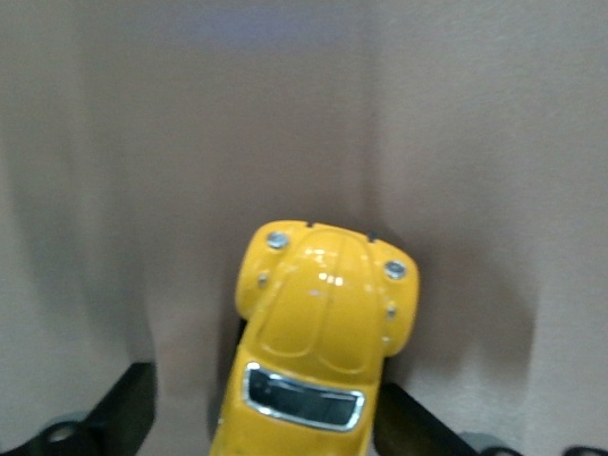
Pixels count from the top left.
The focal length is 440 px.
<question>How much distance lies between the spot at (x=540, y=6) and the yellow beetle car at (x=317, y=365), point to point (millimeters)?</question>
<answer>Roughly 104 millimetres.</answer>
<question>What's the distance to the spot at (x=24, y=158) from the camera position (millimeters)?</question>
<answer>The spot at (x=24, y=158) sits about 133 millimetres away.</answer>
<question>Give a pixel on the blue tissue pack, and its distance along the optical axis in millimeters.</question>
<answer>The camera can't see the blue tissue pack from here.</answer>
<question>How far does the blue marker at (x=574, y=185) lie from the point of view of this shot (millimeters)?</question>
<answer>I can't tell, because I don't see any blue marker.</answer>
